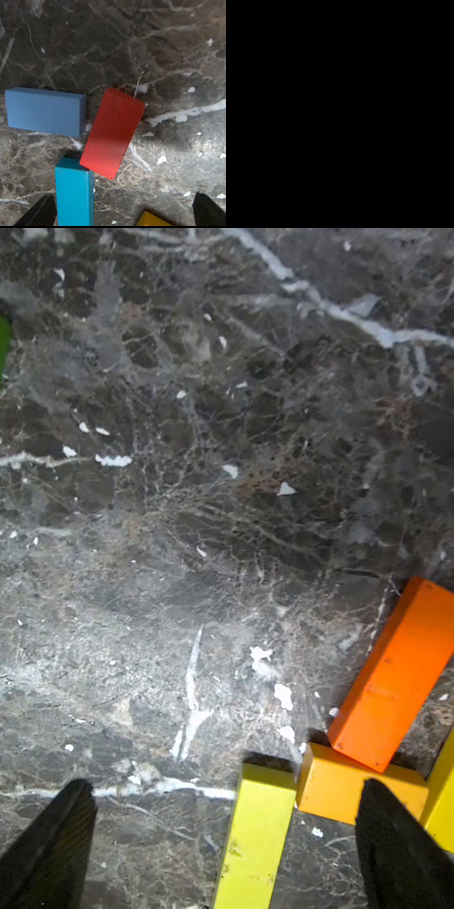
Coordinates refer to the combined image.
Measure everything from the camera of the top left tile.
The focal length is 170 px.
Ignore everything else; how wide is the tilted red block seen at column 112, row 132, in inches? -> 1.1 inches
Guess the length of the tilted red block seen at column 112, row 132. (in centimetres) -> 6.4 centimetres
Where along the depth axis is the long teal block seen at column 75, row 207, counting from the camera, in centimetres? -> 14.7 centimetres
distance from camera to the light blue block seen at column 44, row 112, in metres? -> 0.128 metres
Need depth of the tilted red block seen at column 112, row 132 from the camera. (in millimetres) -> 123 millimetres
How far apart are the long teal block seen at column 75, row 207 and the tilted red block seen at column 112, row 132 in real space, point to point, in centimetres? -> 7.6 centimetres
